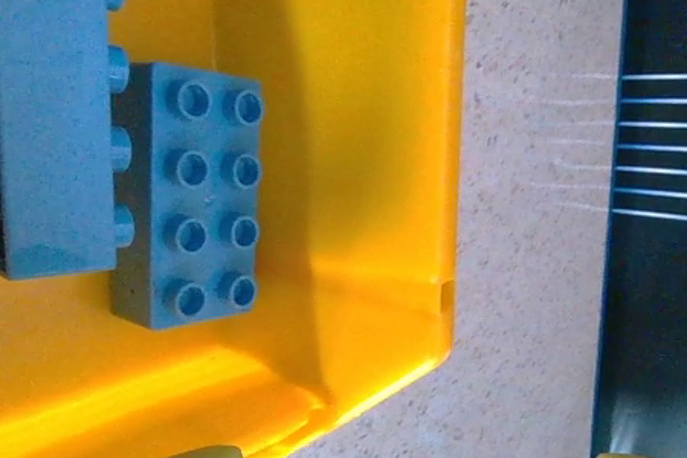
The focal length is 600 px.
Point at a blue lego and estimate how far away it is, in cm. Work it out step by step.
Position in the image: (190, 119)
Edges: (185, 323), (188, 69)
Span in pixels = √((188 - 185)² + (323 - 69)²) = 254 px
Actual span ≈ 6.0 cm
Distance = focal length × actual span / span in pixels = 600 × 6.0 / 254 = 14.2 cm
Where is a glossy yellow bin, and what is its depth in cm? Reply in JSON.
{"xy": [48, 394], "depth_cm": 14.3}
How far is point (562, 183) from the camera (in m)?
0.397
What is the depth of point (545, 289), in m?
0.400
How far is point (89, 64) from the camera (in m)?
0.109
